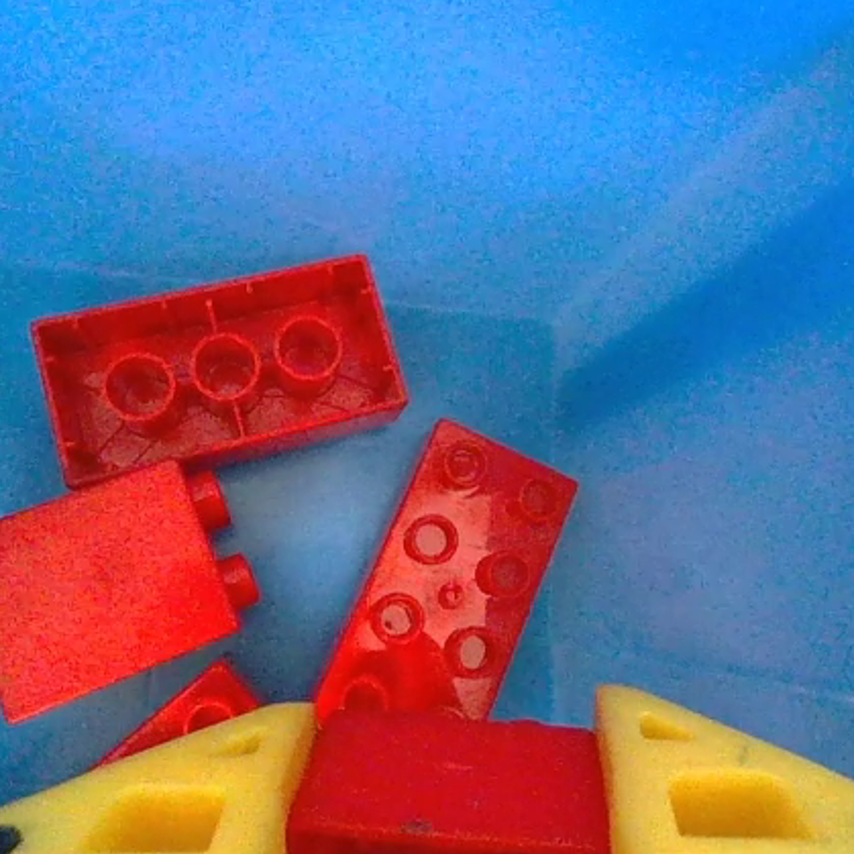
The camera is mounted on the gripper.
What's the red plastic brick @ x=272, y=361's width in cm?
Approximately 3.3 cm.
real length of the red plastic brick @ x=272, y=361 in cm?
Maybe 6.4 cm.
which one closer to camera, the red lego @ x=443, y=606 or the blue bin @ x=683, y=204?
The blue bin is closer.
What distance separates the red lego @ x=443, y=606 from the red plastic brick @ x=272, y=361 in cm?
My estimate is 5.8 cm.
